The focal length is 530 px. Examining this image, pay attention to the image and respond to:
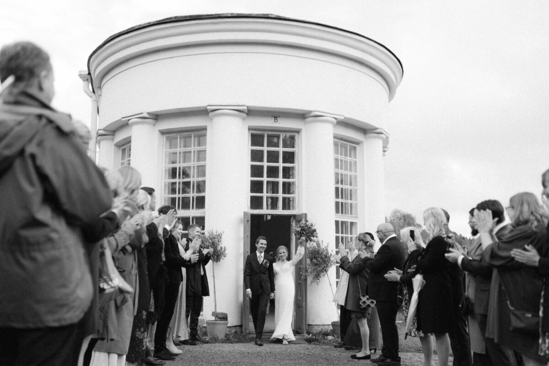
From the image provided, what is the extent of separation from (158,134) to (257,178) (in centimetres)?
256

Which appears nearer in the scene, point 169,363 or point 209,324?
point 169,363

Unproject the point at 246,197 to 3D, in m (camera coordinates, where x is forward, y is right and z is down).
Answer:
(11.73, -0.62, 0.32)

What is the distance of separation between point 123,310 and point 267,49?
8.51 metres

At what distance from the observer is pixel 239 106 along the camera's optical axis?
454 inches

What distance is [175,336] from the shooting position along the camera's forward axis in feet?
30.8

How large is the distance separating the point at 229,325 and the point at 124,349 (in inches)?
266

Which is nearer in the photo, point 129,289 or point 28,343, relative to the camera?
point 28,343

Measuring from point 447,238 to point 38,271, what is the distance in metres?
5.17

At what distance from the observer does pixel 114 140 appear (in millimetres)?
13656

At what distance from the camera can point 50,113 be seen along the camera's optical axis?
235 centimetres

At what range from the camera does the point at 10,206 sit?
2.20 metres

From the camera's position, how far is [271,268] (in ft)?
34.7

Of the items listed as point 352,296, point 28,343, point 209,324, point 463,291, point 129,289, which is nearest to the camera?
point 28,343

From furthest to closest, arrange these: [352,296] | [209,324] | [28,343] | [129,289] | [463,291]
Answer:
[209,324] → [352,296] → [463,291] → [129,289] → [28,343]

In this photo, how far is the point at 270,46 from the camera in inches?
468

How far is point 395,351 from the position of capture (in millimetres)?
7703

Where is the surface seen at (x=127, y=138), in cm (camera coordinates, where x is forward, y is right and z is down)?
(1313, -363, -109)

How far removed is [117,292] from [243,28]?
8.84 metres

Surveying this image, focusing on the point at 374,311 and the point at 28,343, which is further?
the point at 374,311

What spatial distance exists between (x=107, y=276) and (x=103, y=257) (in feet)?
0.42

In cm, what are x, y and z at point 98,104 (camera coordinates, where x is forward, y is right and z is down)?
(1603, -533, -237)

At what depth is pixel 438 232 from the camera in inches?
256
